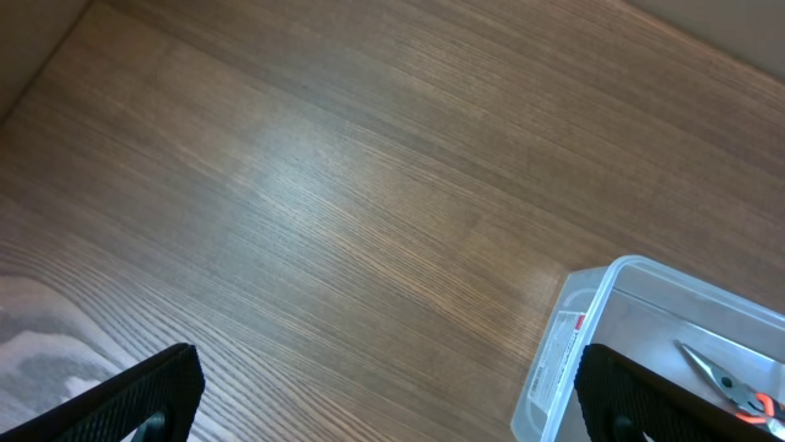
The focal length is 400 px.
the container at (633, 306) left/right of gripper: right
the container approach depth from the fingertips: 9.2 inches
